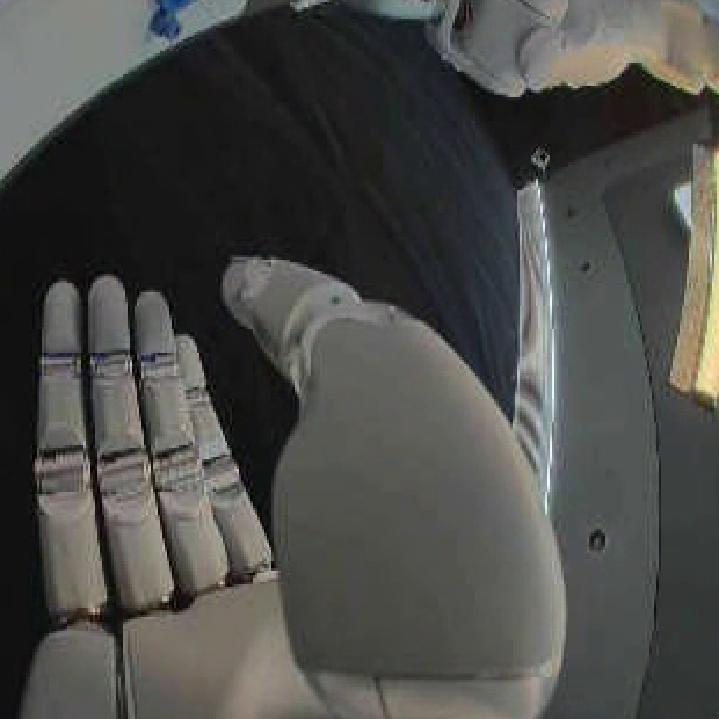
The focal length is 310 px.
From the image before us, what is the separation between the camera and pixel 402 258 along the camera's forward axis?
970mm

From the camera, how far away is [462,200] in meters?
1.447

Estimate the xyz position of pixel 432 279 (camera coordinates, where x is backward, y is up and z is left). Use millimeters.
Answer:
(-1094, 224, -259)

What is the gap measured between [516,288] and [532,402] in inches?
23.69

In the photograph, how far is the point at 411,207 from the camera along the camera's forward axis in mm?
1076

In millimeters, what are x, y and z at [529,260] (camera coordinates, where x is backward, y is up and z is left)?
(-1989, 538, -1169)

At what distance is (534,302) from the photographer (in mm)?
1808

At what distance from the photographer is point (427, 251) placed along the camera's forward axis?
1100mm

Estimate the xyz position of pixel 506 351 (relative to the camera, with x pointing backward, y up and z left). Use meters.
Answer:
(-1.545, 0.044, -0.754)

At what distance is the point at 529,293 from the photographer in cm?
186.1

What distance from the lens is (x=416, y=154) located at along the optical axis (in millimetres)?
1192

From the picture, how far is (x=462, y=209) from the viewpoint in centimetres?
142.3

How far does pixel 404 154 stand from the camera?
1.123 meters

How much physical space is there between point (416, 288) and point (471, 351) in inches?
15.40
